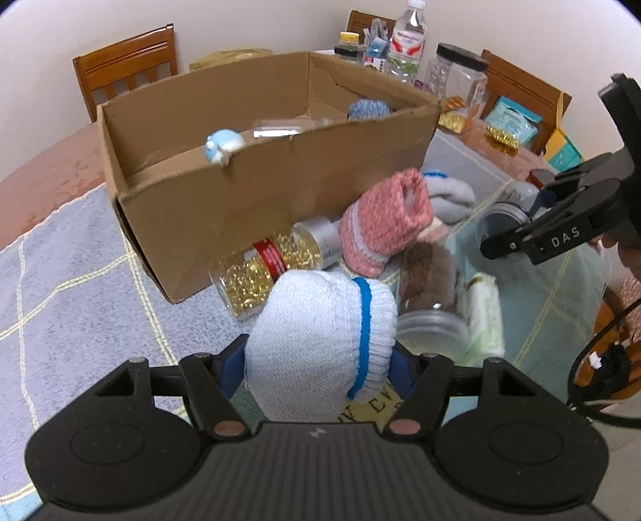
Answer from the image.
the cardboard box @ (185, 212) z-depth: 15.7 centimeters.
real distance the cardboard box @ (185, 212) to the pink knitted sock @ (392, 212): 12.7 centimeters.
